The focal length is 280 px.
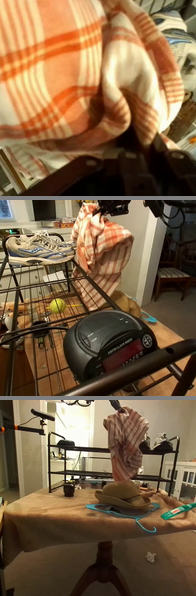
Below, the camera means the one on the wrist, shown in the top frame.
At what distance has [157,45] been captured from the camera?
0.496ft

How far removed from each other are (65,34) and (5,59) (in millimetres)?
29

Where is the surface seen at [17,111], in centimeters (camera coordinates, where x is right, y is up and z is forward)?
(-3.6, -0.6, 12.6)

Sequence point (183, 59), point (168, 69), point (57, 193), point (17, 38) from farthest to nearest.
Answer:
point (183, 59) → point (168, 69) → point (17, 38) → point (57, 193)

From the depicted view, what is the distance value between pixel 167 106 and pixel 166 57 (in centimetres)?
2.7

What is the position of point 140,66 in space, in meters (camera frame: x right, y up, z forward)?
(0.021, 0.016, 0.141)

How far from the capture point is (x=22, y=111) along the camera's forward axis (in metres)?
0.126

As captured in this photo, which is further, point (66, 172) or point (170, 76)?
point (170, 76)

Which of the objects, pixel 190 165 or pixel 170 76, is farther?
pixel 170 76

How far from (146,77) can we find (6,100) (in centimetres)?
6.8

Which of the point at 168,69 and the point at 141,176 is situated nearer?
the point at 141,176

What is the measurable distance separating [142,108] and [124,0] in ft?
0.190

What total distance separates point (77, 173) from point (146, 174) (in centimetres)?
2.7

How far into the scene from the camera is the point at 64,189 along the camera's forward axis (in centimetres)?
9.9

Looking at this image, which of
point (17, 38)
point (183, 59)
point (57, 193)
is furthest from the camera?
point (183, 59)

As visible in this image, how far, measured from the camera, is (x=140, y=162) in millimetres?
122

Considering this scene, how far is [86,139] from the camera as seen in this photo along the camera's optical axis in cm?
14.4

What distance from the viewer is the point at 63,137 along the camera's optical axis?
0.460 feet

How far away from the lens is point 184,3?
1.678ft

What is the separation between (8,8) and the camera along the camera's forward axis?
0.116 metres

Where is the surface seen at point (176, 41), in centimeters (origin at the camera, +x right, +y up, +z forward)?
(11.3, 8.2, 42.0)

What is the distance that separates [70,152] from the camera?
145mm
